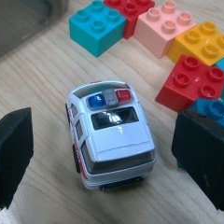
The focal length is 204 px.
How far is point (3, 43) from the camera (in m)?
0.166
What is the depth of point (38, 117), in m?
0.136
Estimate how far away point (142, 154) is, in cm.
9.4
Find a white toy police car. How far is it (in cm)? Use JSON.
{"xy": [109, 135], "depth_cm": 9.0}
